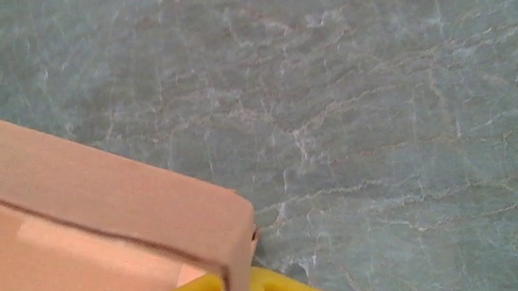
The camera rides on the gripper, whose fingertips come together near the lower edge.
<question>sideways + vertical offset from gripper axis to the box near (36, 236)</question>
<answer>Left: 10.0 cm; down: 6.1 cm.</answer>
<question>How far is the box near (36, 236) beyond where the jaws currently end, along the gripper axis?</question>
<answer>9.0 cm.</answer>
